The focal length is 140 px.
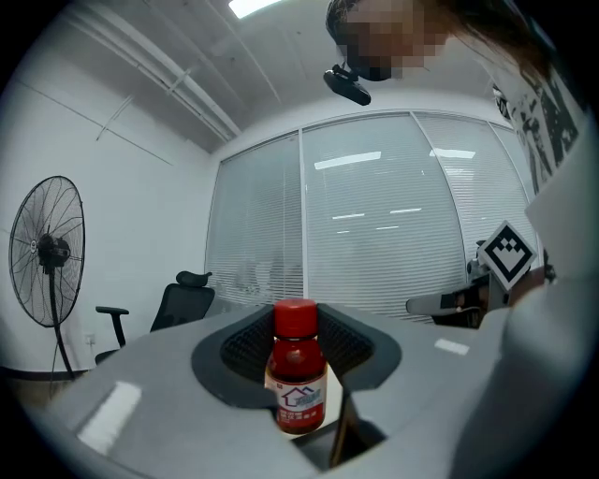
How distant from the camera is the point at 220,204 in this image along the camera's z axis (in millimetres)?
1399

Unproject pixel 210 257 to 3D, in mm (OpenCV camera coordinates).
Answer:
(-890, 197, 1320)

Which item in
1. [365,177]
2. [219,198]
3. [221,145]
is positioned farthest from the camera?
[221,145]

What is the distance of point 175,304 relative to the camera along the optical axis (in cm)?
87.1

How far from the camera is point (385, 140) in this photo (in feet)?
2.98

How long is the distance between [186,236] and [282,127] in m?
1.54

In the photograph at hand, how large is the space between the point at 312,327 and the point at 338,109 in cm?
175.4

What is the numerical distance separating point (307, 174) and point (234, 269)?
3.393 ft

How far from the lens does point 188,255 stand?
4.079 ft

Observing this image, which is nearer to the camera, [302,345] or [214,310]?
[302,345]

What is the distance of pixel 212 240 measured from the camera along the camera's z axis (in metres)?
1.34

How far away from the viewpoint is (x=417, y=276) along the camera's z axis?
70.0 cm

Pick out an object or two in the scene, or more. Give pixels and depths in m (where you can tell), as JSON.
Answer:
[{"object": "office chair", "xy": [177, 298], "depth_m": 0.907}, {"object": "fan", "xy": [46, 253]}, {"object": "bottle", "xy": [297, 370], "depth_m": 0.088}]

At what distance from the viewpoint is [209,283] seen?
127.1 cm

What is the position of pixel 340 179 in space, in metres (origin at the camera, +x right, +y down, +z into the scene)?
(0.329, -0.450, 0.992)

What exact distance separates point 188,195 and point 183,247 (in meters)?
0.59

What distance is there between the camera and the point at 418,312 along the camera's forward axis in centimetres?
14.8

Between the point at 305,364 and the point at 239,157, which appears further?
the point at 239,157
